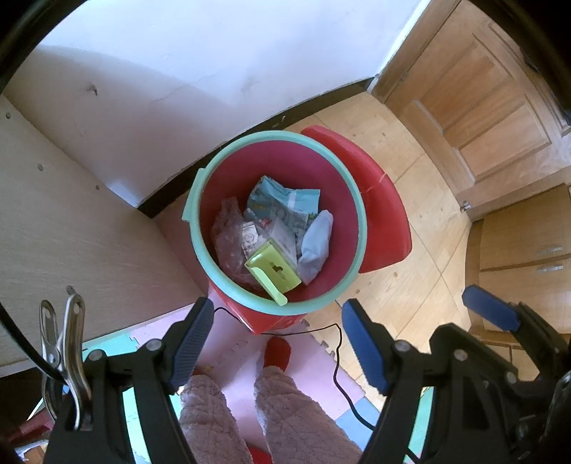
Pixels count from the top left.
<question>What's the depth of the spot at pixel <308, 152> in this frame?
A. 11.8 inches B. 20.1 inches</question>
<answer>A</answer>
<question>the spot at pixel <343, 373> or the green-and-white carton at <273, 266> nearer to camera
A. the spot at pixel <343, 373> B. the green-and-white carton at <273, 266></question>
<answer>B</answer>
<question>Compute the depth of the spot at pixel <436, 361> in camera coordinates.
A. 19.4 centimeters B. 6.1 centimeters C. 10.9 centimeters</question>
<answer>B</answer>
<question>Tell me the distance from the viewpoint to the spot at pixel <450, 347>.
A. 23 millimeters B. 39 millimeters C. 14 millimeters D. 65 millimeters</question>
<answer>D</answer>
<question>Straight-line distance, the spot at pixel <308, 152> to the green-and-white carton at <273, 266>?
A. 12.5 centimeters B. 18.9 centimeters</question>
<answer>B</answer>
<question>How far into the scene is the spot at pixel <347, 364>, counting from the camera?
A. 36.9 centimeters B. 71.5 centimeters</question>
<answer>B</answer>
